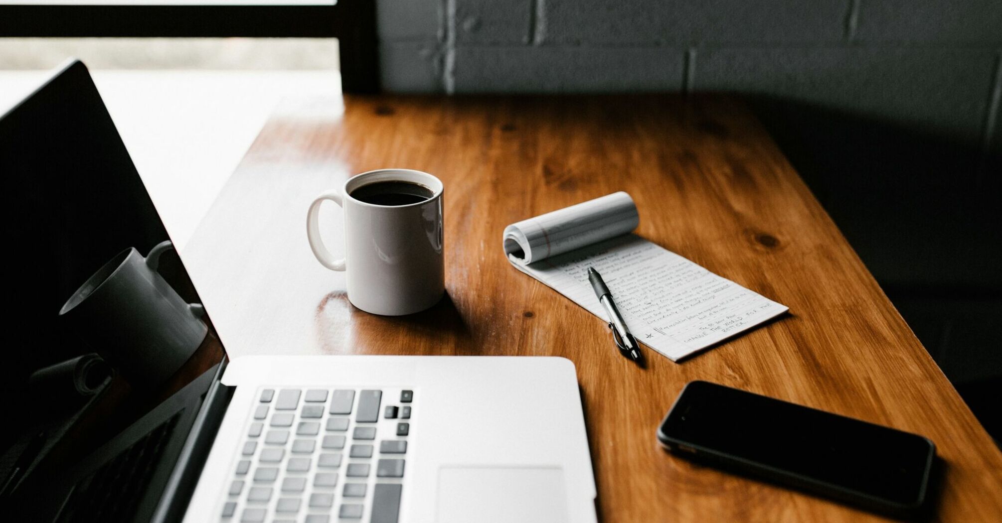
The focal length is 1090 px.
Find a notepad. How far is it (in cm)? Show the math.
Pixel: (633, 277)
Opposite edges: (511, 224), (751, 326)
Apparent size = sqrt((751 - 511)^2 + (326 - 224)^2) = 261 px
Real size: about 17.5 cm
Distance = focal length * real size / apparent size = 1090 * 17.5 / 261 = 73.1 cm
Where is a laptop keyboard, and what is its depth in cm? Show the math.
Pixel: (322, 457)
Opposite edges: (228, 487), (410, 429)
Apparent size = sqrt((410 - 228)^2 + (487 - 429)^2) = 191 px
Real size: about 9.7 cm
Distance = focal length * real size / apparent size = 1090 * 9.7 / 191 = 55.4 cm
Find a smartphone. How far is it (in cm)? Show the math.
Pixel: (802, 447)
Opposite edges: (667, 415), (928, 481)
Apparent size = sqrt((928 - 667)^2 + (481 - 415)^2) = 269 px
Real size: about 13.9 cm
Distance = focal length * real size / apparent size = 1090 * 13.9 / 269 = 56.3 cm
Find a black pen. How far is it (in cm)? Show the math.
Pixel: (614, 318)
Opposite edges: (589, 267), (635, 361)
Apparent size = sqrt((635 - 589)^2 + (361 - 267)^2) = 105 px
Real size: about 6.4 cm
Distance = focal length * real size / apparent size = 1090 * 6.4 / 105 = 66.4 cm
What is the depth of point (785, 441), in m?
0.565
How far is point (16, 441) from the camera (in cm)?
47.2
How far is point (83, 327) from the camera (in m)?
0.512
